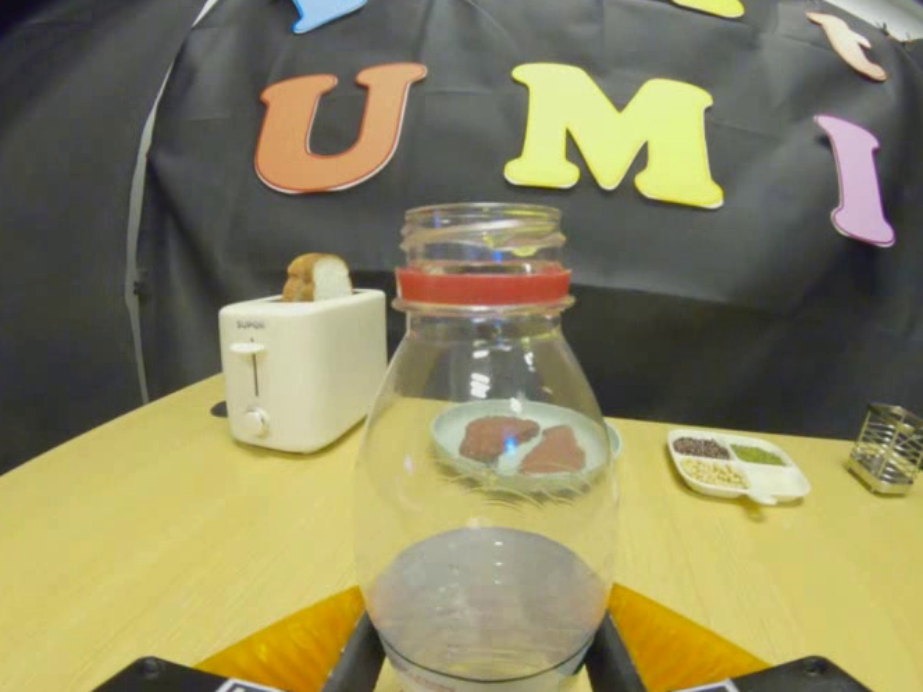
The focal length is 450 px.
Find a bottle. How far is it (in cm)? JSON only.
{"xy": [485, 477], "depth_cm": 8.4}
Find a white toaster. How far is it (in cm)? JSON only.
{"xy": [306, 349], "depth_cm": 39.2}
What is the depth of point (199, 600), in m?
0.210
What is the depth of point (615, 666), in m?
0.089
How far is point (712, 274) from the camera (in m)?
0.593
